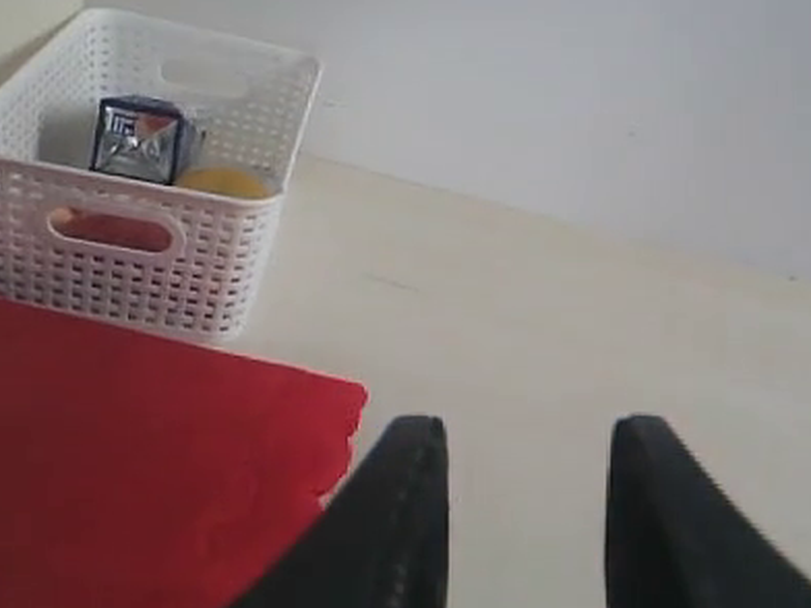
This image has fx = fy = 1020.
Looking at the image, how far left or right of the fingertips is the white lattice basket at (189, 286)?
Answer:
left 16 centimeters
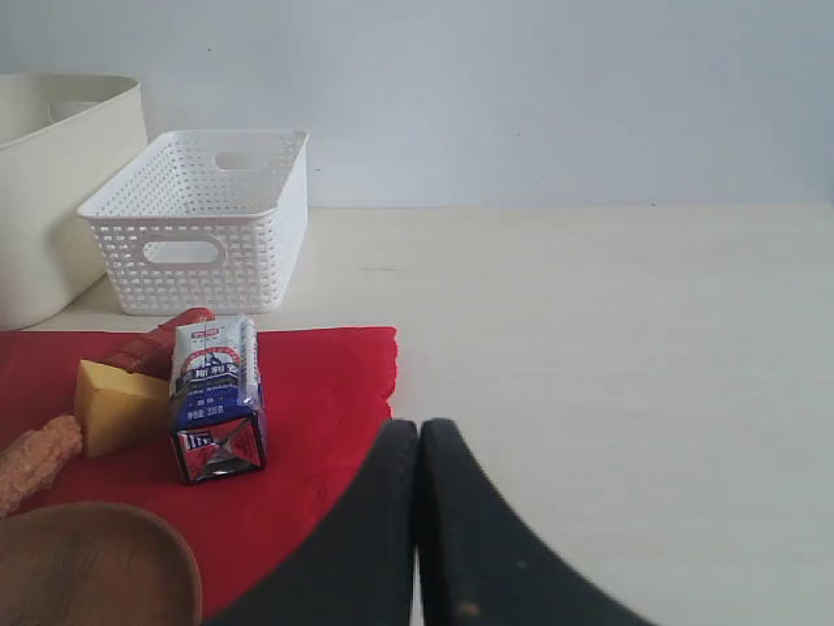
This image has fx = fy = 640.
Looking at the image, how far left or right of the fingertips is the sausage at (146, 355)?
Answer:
left 18 centimeters
